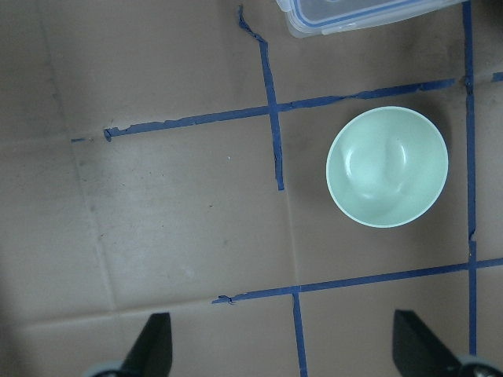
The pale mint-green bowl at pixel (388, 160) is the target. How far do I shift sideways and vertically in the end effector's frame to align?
Go 15.5 cm to the right and 6.5 cm up.
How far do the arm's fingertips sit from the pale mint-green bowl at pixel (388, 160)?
My estimate: 34.2 cm.
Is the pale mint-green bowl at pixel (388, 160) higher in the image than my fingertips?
Yes.
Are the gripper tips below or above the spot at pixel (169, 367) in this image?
The gripper tips appear above the spot at pixel (169, 367) in the image.
